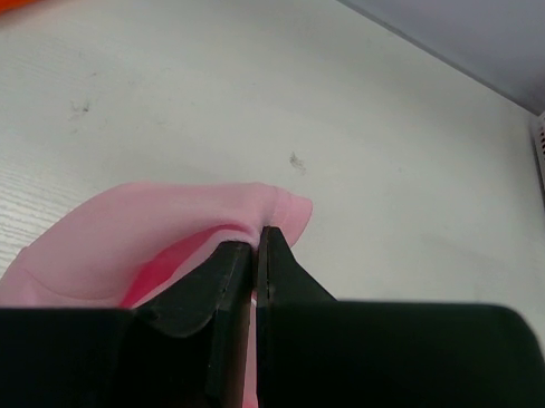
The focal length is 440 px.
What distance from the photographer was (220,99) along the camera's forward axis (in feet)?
1.318

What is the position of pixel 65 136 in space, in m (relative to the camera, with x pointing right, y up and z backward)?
(-0.154, 0.050, -0.320)

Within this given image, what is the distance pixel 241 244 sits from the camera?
4.95 inches

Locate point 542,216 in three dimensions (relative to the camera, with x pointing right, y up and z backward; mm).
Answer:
(372, -18, -598)

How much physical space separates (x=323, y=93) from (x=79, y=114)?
253 millimetres

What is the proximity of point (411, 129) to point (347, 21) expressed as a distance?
158 mm

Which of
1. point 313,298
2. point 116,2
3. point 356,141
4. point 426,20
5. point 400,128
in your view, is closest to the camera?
point 313,298

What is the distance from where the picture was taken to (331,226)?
1.357ft

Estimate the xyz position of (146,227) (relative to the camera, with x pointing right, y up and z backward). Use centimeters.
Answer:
(-4.8, -0.9, -16.7)

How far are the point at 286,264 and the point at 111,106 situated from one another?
0.290 meters

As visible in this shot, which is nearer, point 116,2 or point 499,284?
point 116,2

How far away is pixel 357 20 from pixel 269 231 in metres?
0.495

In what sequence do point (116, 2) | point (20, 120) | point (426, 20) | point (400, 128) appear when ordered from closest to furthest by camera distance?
point (20, 120) < point (116, 2) < point (400, 128) < point (426, 20)

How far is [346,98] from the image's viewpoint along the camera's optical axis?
19.18 inches

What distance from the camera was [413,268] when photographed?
448mm

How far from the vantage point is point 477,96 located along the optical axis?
62.6 cm

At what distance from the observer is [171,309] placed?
0.079m

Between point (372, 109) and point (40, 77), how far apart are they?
13.46 inches

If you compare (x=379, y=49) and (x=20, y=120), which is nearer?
(x=20, y=120)

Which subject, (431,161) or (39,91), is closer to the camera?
(39,91)

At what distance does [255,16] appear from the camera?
1.514 feet

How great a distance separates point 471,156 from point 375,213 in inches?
8.15

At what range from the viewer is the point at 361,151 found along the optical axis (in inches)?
18.45
